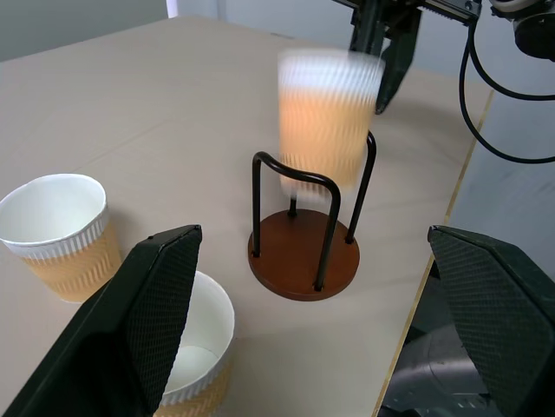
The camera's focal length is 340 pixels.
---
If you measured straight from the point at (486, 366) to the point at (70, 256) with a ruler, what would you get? approximately 23.4 centimeters
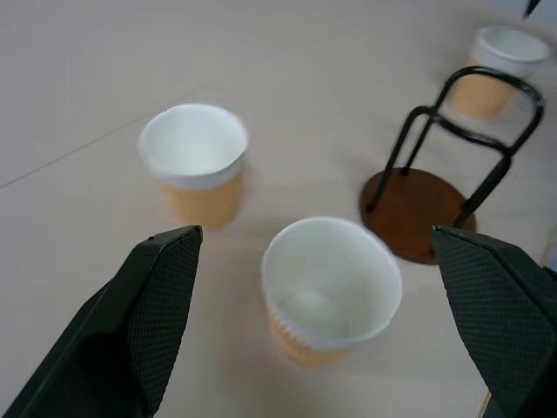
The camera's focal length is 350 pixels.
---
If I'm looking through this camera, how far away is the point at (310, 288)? approximately 23.9 centimeters
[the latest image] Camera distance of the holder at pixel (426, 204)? approximately 30.5 centimeters
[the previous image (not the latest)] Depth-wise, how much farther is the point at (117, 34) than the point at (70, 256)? approximately 57.2 centimeters
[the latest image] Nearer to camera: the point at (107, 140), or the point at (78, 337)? the point at (78, 337)
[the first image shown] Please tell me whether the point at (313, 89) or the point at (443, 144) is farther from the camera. the point at (443, 144)
